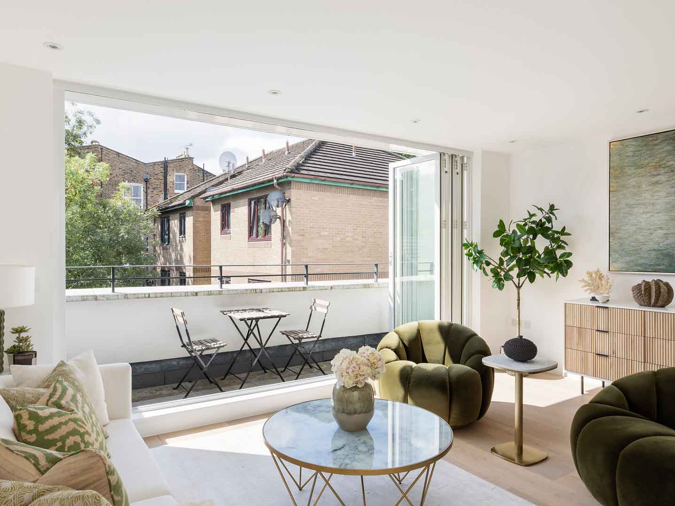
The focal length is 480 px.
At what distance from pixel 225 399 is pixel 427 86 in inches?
111

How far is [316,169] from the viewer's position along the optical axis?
9.10 metres

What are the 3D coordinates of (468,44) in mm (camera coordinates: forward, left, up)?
(2729, -738, 1174)

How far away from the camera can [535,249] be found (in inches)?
191

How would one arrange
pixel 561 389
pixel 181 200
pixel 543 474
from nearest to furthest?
pixel 543 474, pixel 561 389, pixel 181 200

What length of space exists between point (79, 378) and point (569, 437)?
3.26 m

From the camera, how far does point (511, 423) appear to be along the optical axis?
12.1 feet

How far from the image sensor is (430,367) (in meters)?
3.53

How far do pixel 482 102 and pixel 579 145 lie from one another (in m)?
1.86

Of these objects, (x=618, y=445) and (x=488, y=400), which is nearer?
(x=618, y=445)

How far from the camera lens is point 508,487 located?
270 cm

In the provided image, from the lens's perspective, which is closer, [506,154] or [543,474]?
[543,474]

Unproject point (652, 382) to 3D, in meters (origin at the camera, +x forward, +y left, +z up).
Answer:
(2.72, -1.78, -0.73)

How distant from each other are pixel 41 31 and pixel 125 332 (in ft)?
10.1

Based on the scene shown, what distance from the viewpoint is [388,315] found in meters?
6.58

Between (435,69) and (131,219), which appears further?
(131,219)

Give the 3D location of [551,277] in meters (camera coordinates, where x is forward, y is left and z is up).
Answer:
(5.33, -2.37, -0.27)

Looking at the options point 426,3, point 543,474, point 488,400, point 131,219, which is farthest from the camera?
point 131,219

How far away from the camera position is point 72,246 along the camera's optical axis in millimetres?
9375

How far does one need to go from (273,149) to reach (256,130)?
6727mm

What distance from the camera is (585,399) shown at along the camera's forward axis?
14.2 feet

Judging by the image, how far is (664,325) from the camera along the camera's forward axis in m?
3.87

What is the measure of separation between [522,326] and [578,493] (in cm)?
316
